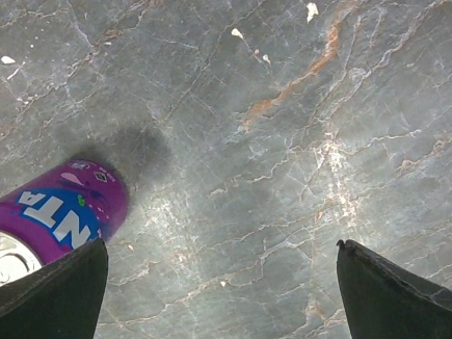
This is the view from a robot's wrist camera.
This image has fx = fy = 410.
The gripper's remaining advance to be level with the purple can at (x=38, y=228) is 42 mm.
Relative to the jaws, the side-to-side position of the purple can at (x=38, y=228) is 94 mm left.
